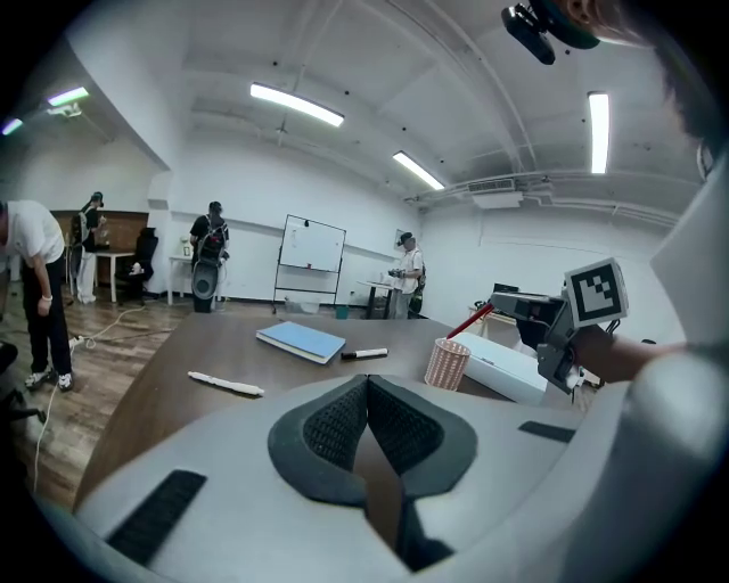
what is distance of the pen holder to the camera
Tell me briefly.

Close to 0.32 meters.

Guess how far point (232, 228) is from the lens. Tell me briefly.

2.46 meters.

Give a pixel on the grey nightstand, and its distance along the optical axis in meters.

I don't see any grey nightstand in this image.

